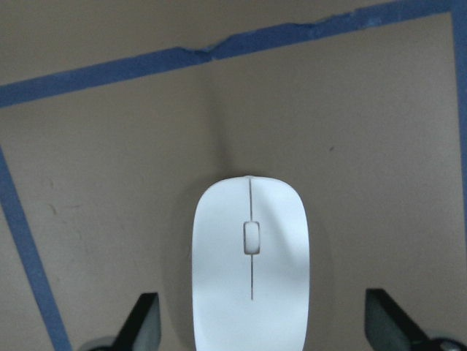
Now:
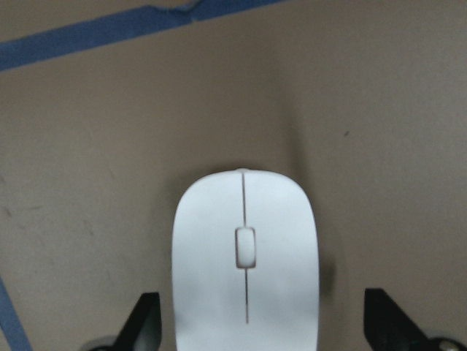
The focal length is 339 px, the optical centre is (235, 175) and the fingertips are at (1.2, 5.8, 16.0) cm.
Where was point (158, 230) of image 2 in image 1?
[178, 225]
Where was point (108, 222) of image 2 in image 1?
[137, 218]
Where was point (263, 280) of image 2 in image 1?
[266, 264]
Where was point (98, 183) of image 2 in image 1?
[130, 186]
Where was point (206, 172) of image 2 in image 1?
[220, 178]
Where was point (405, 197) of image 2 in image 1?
[379, 200]
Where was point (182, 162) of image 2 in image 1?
[200, 170]
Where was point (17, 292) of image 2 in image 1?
[56, 277]
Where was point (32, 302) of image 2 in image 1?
[68, 286]
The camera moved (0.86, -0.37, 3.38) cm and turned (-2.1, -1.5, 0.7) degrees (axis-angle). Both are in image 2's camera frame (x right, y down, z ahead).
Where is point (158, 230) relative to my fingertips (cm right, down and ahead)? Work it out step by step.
In image 1: (178, 225)
Lens distortion: small
With the camera's turn undone = (178, 225) rotated by (2.1, 1.5, -0.7) degrees = (188, 213)
Parallax in x = 188 − 158 = 30 px
Pixels from centre = 188 − 235 = -47 px
Depth = (focal length × move right − pixels from centre × move ahead) ÷ parallax = (339 × 0.86 − (-47) × 3.38) ÷ 30 = (291.54 − (-158.86)) ÷ 30 = 450.4 ÷ 30 = 15.0 cm
Right of the camera = (x − centre x) × depth ÷ focal length = (158 − 235) × 15.0 ÷ 339 = -3.4 cm
Down from the camera = (y − centre y) × depth ÷ focal length = (230 − 175) × 15.0 ÷ 339 = 2.4 cm
Offset = (right, down, depth) − fingertips = (-3.4, 2.4, 15.0) − (1.2, 5.8, 16.0) = (-4.6, -3.4, -1.0) cm
Between the fingers? no
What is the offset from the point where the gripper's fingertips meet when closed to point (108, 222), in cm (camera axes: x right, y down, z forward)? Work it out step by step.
In image 1: (137, 218)
Lens distortion: small
With the camera's turn undone = (137, 218) rotated by (2.1, 1.5, -0.7) degrees = (147, 206)
Parallax in x = 147 − 108 = 39 px
Pixels from centre = 147 − 235 = -88 px
Depth = (focal length × move right − pixels from centre × move ahead) ÷ parallax = (339 × 0.86 − (-88) × 3.38) ÷ 39 = (291.54 − (-297.44)) ÷ 39 = 588.98 ÷ 39 = 15.1 cm
Right of the camera = (x − centre x) × depth ÷ focal length = (108 − 235) × 15.1 ÷ 339 = -5.7 cm
Down from the camera = (y − centre y) × depth ÷ focal length = (222 − 175) × 15.1 ÷ 339 = 2.1 cm
Offset = (right, down, depth) − fingertips = (-5.7, 2.1, 15.1) − (1.2, 5.8, 16.0) = (-6.9, -3.7, -0.9) cm
Between the fingers? no
